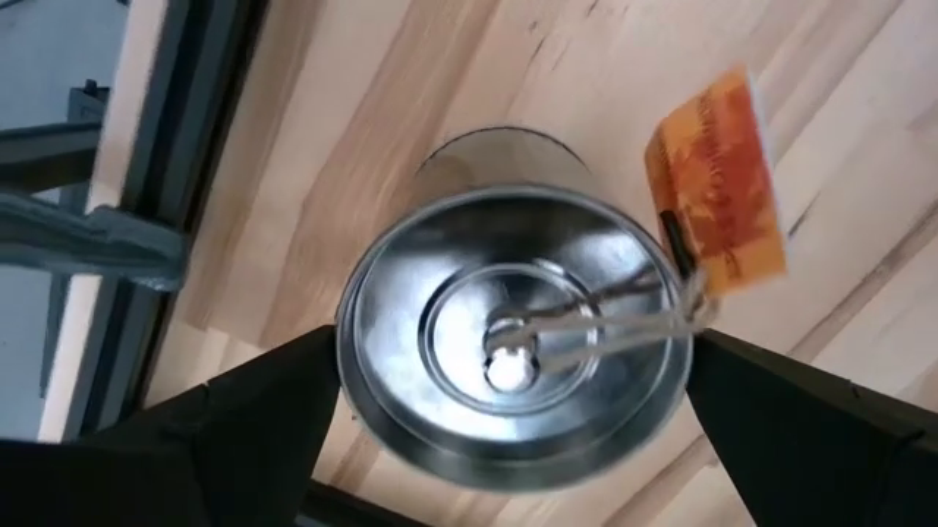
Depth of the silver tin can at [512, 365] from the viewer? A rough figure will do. About 8 centimeters from the camera.
